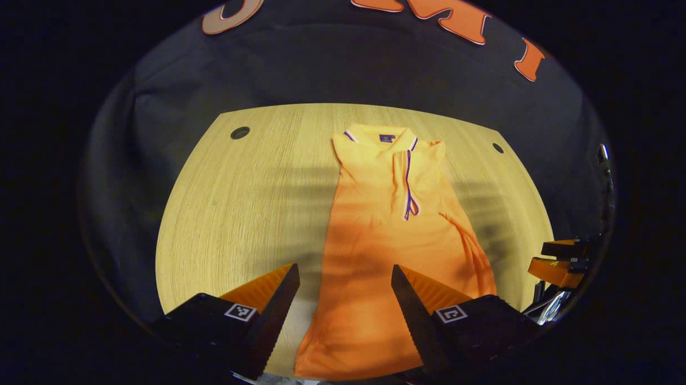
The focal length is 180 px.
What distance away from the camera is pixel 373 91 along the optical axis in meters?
0.449

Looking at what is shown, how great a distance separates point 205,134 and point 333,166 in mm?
441

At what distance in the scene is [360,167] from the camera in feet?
1.156

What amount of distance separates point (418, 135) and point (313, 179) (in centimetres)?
32.5

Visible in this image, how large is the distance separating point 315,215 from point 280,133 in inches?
10.77

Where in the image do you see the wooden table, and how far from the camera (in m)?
[223,215], 0.279 m

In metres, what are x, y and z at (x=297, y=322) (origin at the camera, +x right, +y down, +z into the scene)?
(-0.071, 0.223, 0.197)

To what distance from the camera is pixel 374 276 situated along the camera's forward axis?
242mm

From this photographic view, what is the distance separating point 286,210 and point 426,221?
0.251 meters

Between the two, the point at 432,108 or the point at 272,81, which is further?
the point at 432,108

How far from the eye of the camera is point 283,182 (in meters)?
0.329

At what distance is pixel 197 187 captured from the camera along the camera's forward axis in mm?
305

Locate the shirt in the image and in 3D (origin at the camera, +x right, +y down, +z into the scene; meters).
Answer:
(391, 236), at (0.081, 0.082, 0.278)

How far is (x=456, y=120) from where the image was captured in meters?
0.540

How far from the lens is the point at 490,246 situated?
0.265 metres

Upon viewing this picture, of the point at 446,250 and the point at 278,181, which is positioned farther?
the point at 278,181

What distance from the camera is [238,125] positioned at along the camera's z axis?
435 millimetres

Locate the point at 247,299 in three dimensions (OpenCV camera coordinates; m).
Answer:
(-0.060, 0.075, 0.081)
